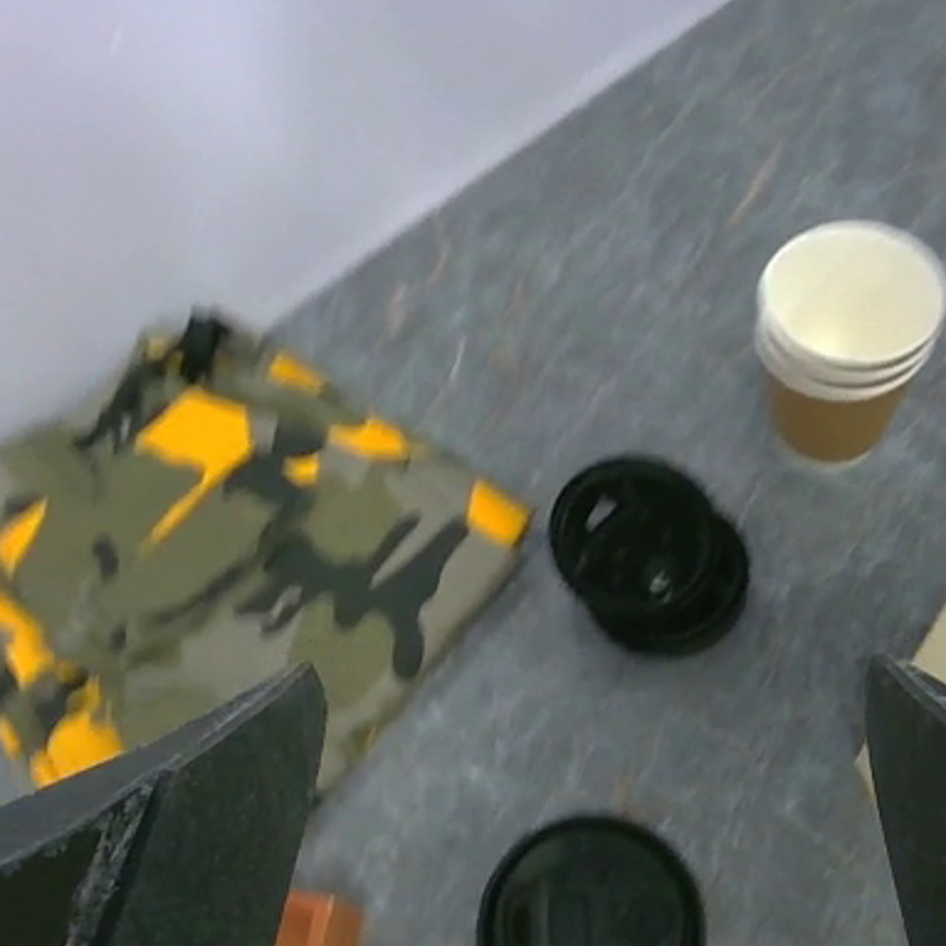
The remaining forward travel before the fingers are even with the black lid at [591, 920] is 5 cm.
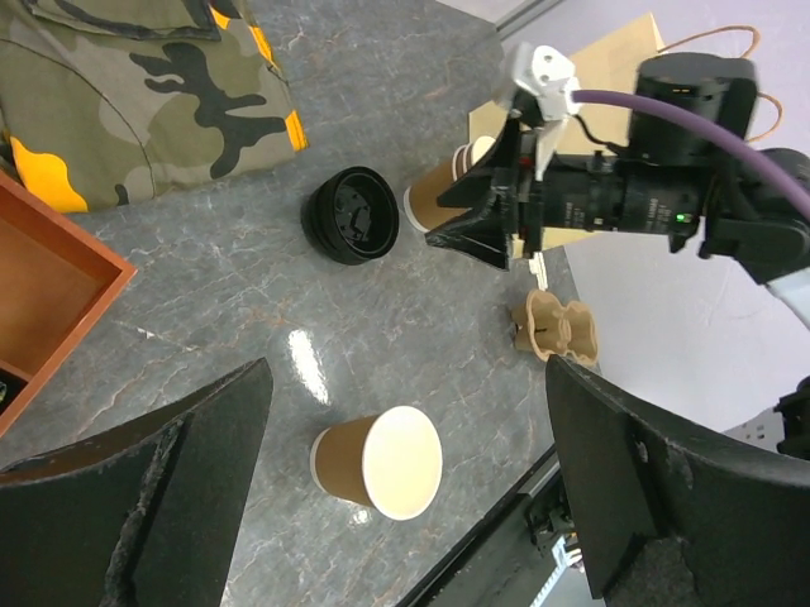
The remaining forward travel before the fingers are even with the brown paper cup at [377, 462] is 7 cm.
